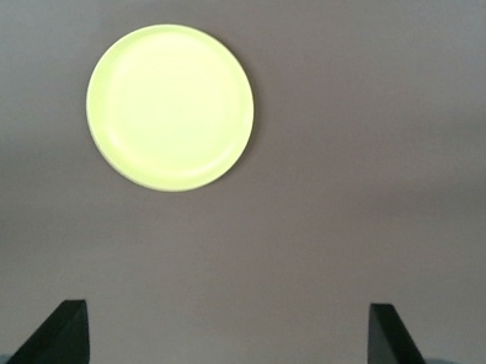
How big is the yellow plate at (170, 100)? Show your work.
Physical span ~ 18.5 cm
Edges: (86, 107), (252, 107)
Span in the image = 252 - 86 = 166 px
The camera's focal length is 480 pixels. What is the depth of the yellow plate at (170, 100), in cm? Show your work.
Depth = focal length * physical span / span in the image = 480 * 18.5 / 166 = 53.5 cm
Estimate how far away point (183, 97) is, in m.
0.537
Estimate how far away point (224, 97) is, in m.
0.535
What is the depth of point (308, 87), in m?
0.537
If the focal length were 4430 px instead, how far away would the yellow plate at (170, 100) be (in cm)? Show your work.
Depth = focal length * physical span / span in the image = 4430 * 18.5 / 166 = 493.7 cm
